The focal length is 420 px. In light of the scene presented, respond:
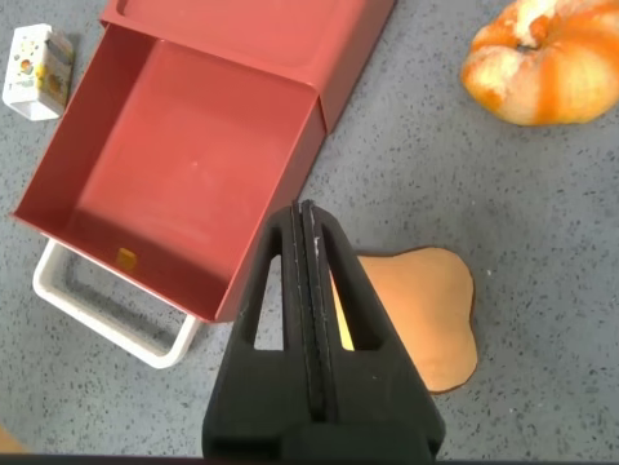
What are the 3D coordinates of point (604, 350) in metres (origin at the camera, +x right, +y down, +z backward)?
(0.190, 0.077, -0.289)

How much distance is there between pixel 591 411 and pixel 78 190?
42.6 cm

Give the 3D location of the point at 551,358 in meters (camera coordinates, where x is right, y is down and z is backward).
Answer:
(0.159, 0.083, -0.292)

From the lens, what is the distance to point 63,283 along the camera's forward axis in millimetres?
356

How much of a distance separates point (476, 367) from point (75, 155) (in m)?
0.357

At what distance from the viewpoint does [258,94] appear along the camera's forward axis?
0.355 m

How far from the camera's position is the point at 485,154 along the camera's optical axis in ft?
1.080

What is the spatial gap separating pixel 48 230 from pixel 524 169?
369 millimetres

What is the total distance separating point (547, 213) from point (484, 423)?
15.1cm

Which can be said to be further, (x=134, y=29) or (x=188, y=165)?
(x=188, y=165)

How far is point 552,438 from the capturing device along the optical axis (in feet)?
0.923

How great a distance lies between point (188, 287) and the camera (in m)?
0.337

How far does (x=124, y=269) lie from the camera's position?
0.292 m

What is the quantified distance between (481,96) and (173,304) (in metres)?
0.266

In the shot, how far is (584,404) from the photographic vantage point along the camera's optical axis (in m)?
0.284

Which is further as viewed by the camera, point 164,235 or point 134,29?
point 164,235

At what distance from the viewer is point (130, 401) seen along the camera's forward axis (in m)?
0.324

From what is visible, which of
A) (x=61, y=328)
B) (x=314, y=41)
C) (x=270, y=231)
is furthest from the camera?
(x=61, y=328)

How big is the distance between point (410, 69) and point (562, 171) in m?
0.138

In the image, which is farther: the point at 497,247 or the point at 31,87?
the point at 31,87

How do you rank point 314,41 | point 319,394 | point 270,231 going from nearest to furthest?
point 319,394 < point 270,231 < point 314,41

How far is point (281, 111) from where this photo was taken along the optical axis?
1.140 ft

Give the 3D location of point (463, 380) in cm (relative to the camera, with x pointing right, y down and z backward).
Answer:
(9.7, 9.3, -27.4)
